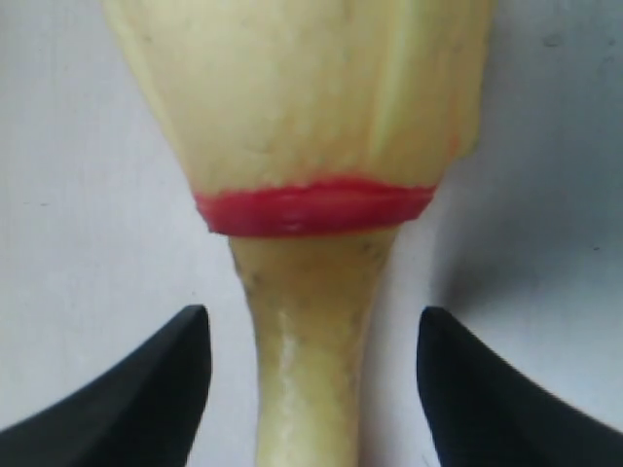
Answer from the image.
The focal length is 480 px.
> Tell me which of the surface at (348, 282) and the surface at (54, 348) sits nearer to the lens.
surface at (348, 282)
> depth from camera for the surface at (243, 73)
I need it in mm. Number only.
84
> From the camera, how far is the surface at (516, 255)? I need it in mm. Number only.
125
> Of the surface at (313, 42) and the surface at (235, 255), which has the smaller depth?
surface at (313, 42)
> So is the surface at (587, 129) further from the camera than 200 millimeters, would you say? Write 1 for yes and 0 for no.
0
